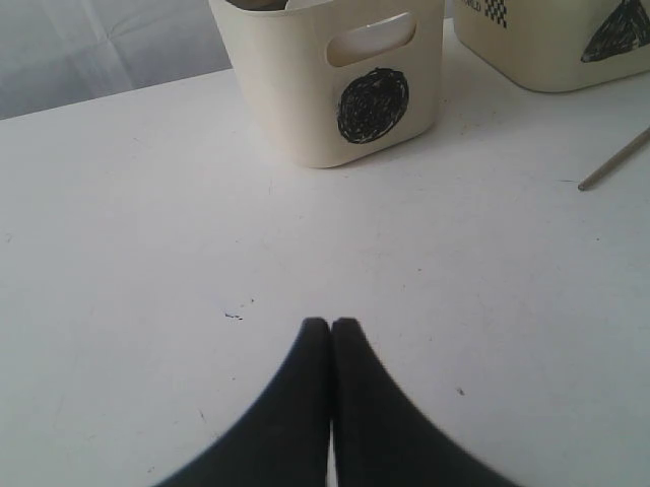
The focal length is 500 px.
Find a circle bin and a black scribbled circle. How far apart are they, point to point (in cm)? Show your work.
Circle bin: at (332, 106), depth ≈ 41.7 cm
Black scribbled circle: at (373, 106), depth ≈ 43.2 cm
Difference in the image plane ≈ 3.5 cm
Depth difference = 43.2 - 41.7 = 1.5 cm
Straight-line distance = sqrt(difference in the image plane^2 + depth difference^2) = sqrt(3.5^2 + 1.5^2) = 3.8 cm
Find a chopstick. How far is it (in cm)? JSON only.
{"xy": [626, 152], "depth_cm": 41.1}
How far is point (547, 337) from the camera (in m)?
0.29
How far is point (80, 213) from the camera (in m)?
0.48
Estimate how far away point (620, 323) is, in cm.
28.8
